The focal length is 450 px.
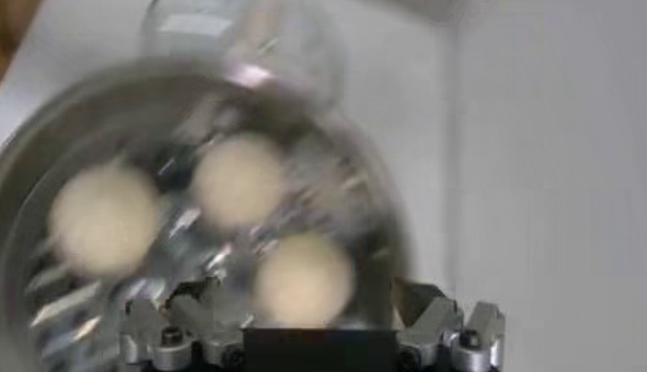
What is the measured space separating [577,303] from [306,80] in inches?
16.57

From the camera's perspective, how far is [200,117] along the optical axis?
1.310ft

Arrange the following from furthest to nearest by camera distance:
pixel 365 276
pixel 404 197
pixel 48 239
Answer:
pixel 404 197 → pixel 365 276 → pixel 48 239

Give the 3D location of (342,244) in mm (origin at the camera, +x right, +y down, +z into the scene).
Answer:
(15, 50, 391)

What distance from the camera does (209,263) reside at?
1.184 feet

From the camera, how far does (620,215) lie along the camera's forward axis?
438 millimetres

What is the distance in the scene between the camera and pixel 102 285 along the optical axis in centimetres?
31.9

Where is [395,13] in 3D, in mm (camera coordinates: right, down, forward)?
(122, -295, 778)

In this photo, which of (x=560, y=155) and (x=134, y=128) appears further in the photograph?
(x=560, y=155)

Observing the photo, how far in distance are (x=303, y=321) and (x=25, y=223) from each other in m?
0.216

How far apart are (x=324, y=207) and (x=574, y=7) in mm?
401

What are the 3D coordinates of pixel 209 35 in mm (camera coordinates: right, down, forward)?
(-158, -209, 609)

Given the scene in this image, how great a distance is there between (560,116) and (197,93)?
0.408 metres

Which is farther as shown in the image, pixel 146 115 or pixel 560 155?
pixel 560 155

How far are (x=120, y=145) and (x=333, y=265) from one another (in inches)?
7.92

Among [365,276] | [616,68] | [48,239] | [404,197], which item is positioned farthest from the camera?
[404,197]

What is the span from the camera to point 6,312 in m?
0.284

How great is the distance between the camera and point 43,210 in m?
0.316

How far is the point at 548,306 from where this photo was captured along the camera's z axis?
482mm

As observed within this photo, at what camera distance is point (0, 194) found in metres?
0.268

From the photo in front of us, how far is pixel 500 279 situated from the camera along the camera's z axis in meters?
0.552

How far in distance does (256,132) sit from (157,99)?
93mm

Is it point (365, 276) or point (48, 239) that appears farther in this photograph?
point (365, 276)
